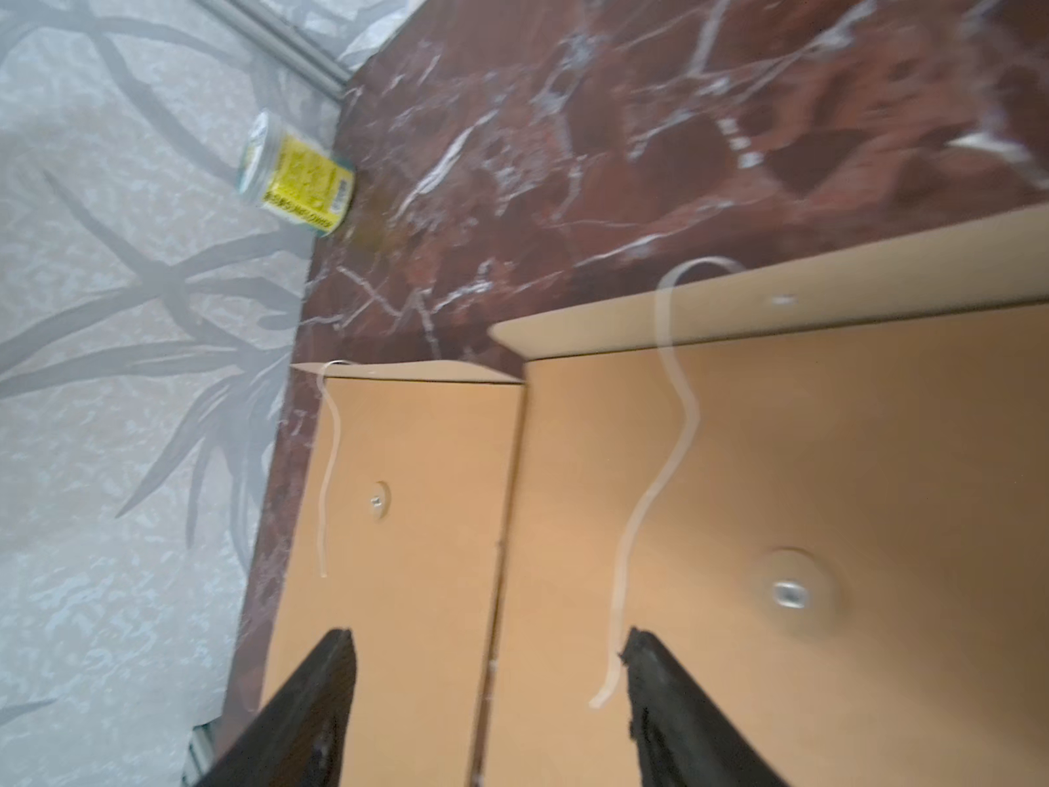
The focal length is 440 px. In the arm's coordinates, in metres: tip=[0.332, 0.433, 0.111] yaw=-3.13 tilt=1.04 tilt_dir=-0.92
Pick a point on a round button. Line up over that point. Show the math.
Round button: at (791, 593)
Going straight down, the gripper lands at: (681, 607)
Gap right in the picture ≈ 0.035 m
Gap up in the picture ≈ 0.007 m
Picture right, in the arm's axes = (cos(yaw), sin(yaw)) = (cos(-3.13), sin(-3.13)) = (-1.000, -0.012)
Picture up, in the arm's axes = (-sin(yaw), cos(yaw)) = (0.012, -1.000)
Move = gap right · picture right + gap up · picture up = 0.035 · (-1.000, -0.012) + 0.007 · (0.012, -1.000) = (-0.035, -0.007) m
Goal = tip + move = (0.332, 0.433) + (-0.035, -0.007) = (0.297, 0.426) m
Length of the move = √((-0.035)² + (-0.007)²) = 0.036 m
Lined up already (within 0.02 m)? 0.036 ≥ 0.02, so no
